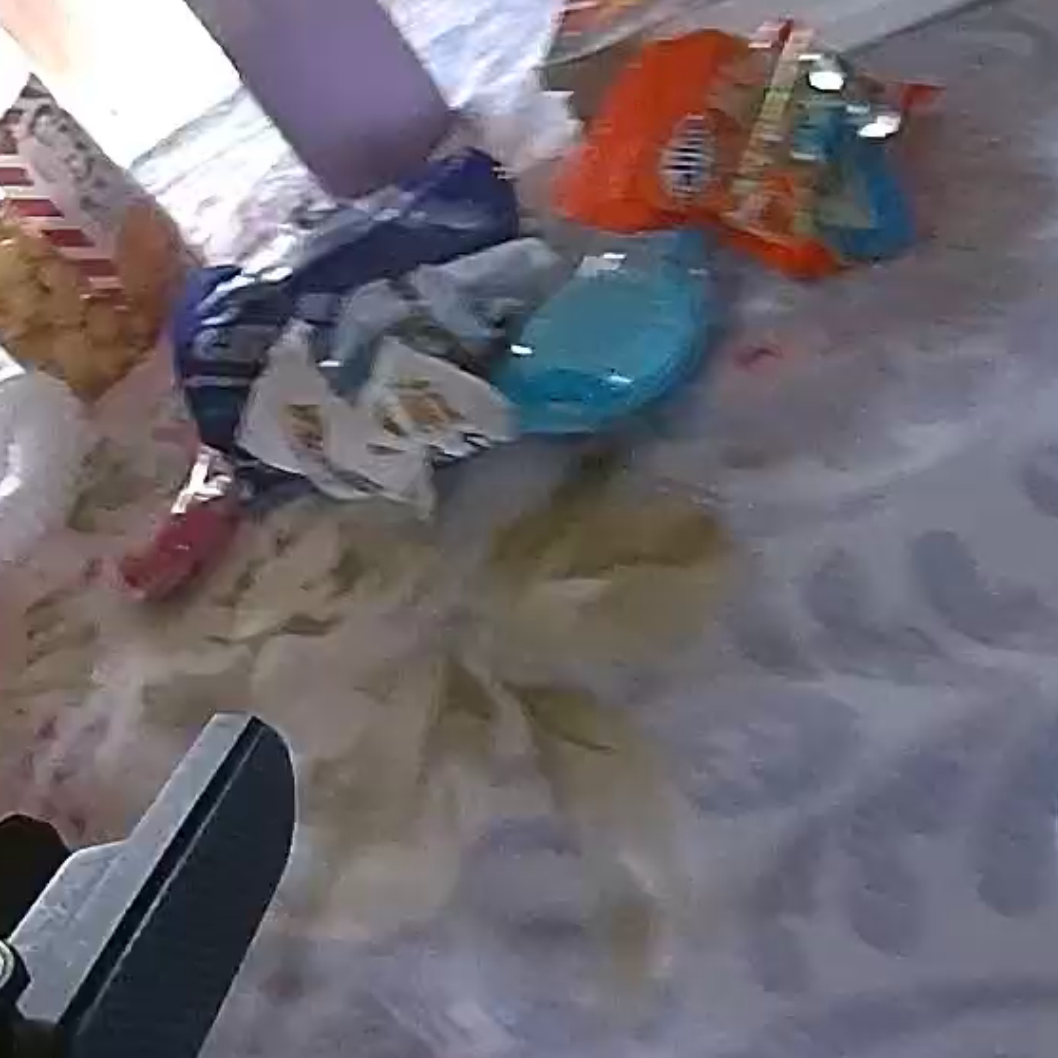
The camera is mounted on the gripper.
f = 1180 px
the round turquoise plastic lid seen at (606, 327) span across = 58 mm
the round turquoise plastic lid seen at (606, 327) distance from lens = 250 mm
